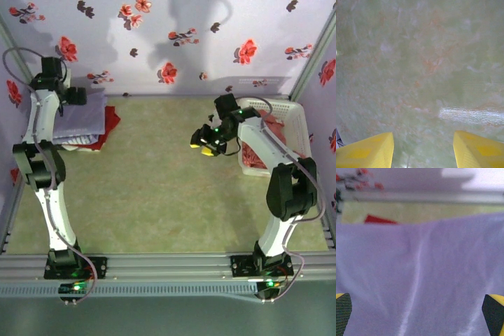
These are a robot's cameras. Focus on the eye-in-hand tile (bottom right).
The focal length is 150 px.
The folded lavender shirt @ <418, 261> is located 4 in from the end effector's fingertips.
